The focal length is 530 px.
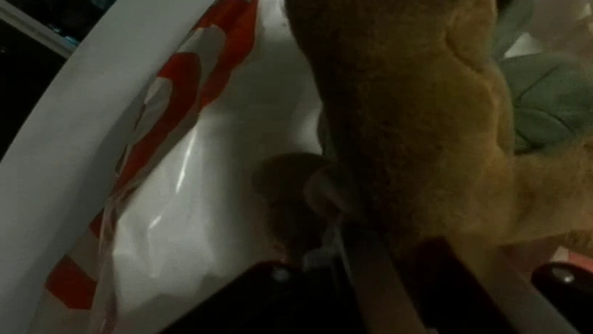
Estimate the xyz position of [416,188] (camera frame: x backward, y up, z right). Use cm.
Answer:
(-11.4, -0.5, 2.5)

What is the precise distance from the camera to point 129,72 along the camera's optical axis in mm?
517

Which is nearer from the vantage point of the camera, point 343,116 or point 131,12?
point 343,116

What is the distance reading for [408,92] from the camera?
11.2cm

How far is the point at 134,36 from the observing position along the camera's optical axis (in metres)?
0.534

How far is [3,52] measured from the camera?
1784 millimetres

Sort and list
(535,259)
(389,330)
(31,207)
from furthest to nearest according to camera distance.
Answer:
(31,207)
(535,259)
(389,330)

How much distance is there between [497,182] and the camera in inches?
4.53

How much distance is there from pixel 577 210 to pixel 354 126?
0.175 feet

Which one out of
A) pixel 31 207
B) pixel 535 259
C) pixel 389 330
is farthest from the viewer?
pixel 31 207

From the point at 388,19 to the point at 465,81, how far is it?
20 millimetres

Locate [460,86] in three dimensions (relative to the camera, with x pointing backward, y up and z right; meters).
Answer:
(-0.110, 0.016, 0.034)

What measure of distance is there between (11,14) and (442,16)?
1.820m

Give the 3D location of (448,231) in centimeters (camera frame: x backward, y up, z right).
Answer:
(-11.5, -1.4, 3.3)

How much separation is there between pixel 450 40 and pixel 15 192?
54.3cm

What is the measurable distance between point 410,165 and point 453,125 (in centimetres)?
1.2

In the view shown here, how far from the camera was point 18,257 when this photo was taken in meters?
0.509

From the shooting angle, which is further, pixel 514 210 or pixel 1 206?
pixel 1 206

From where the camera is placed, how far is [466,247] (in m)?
0.114

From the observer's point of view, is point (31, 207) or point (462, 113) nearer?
point (462, 113)

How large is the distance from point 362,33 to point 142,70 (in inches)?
16.99

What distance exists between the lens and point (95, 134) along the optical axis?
512mm

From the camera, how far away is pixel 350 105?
0.115 metres
